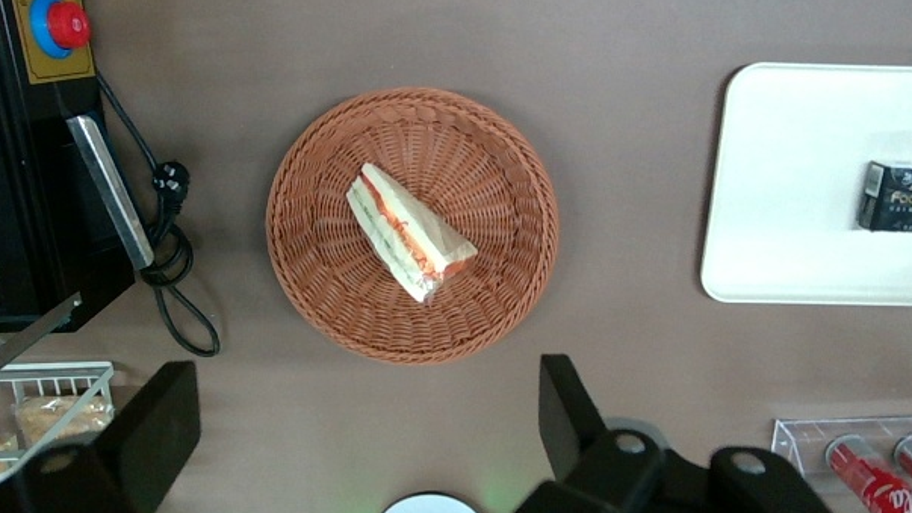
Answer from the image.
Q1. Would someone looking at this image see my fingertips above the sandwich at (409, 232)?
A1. No.

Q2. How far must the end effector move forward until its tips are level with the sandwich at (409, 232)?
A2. Along the gripper's pointing direction, the sandwich at (409, 232) lies ahead of the fingertips by 37.3 centimetres.

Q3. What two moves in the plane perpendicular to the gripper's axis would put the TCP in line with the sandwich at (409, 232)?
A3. The alignment correction needed for the sandwich at (409, 232) in gripper coordinates is 1.9 centimetres to the left and 6.6 centimetres down.

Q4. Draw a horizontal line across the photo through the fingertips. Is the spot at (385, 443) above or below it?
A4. In the photo, the spot at (385, 443) is below the fingertips.

